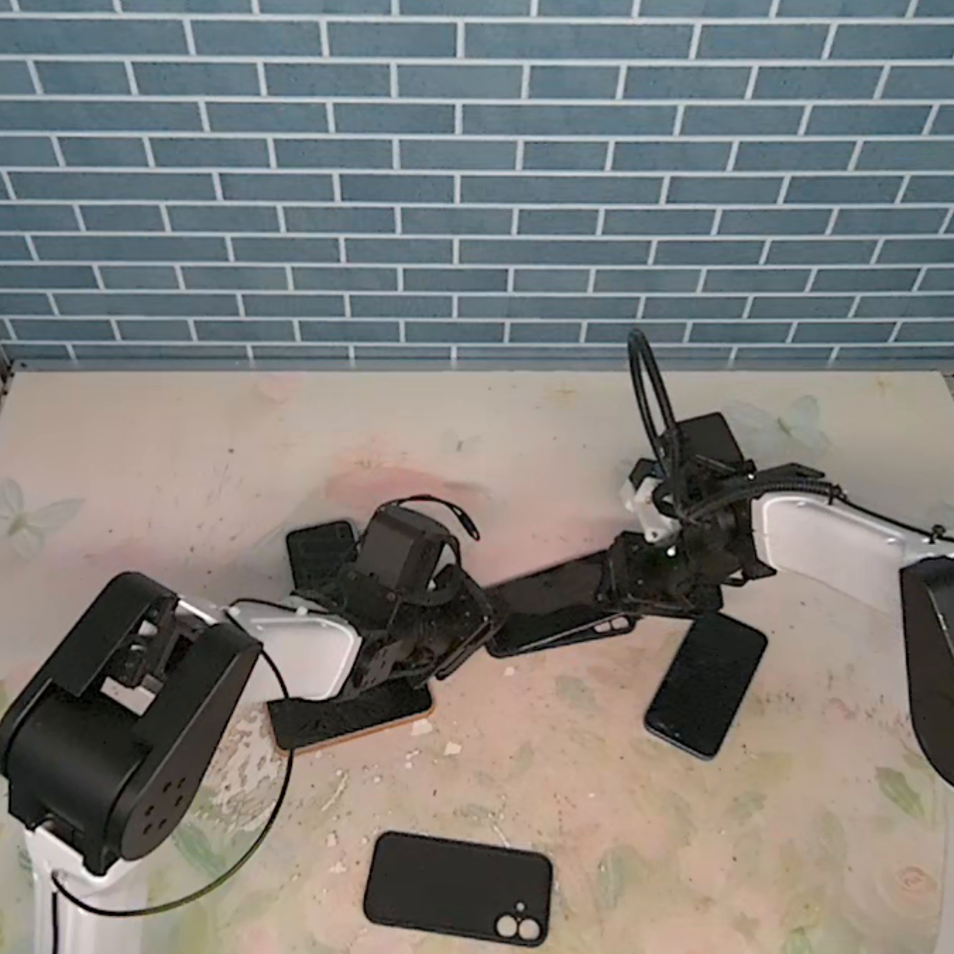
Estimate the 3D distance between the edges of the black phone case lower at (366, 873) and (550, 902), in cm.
15.4
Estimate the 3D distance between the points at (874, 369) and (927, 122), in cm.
33.4
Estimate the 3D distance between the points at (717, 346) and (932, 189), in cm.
29.0
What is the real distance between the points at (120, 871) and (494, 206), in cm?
76.5
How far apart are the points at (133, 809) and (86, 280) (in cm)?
80.7
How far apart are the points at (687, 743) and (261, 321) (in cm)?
66.8
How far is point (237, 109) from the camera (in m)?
1.01
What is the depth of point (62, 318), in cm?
122.1
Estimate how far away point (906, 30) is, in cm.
95.4
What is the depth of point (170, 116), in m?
1.02
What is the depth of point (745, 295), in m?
1.20
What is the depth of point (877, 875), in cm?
86.4
